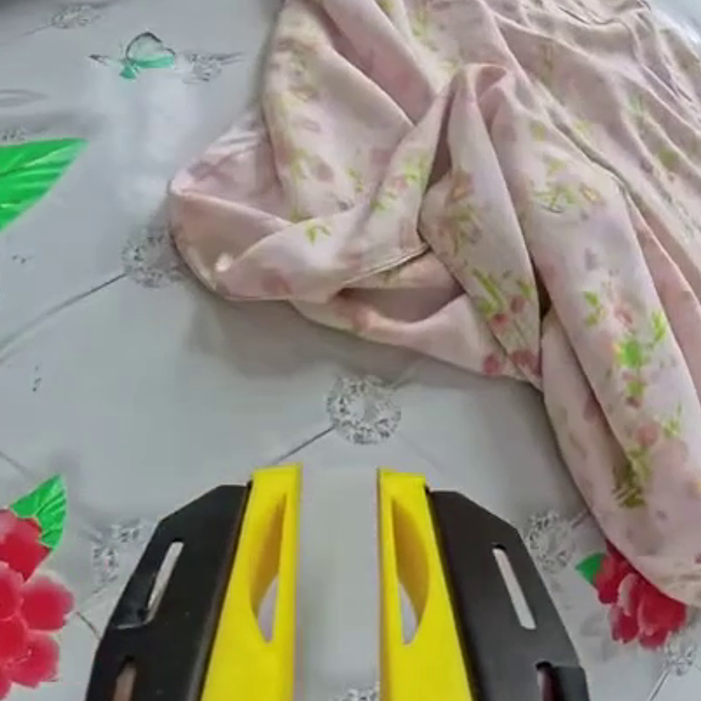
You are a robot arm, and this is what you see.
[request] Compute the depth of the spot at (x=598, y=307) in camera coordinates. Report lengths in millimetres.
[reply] approx. 208 millimetres
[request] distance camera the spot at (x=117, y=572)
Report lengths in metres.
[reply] approx. 0.154 metres
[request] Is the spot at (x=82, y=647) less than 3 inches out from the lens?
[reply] no
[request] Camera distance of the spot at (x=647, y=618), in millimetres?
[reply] approx. 200 millimetres
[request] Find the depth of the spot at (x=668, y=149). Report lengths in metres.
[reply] approx. 0.367 metres
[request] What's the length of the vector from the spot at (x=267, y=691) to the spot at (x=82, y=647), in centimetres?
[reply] approx. 12.6 centimetres
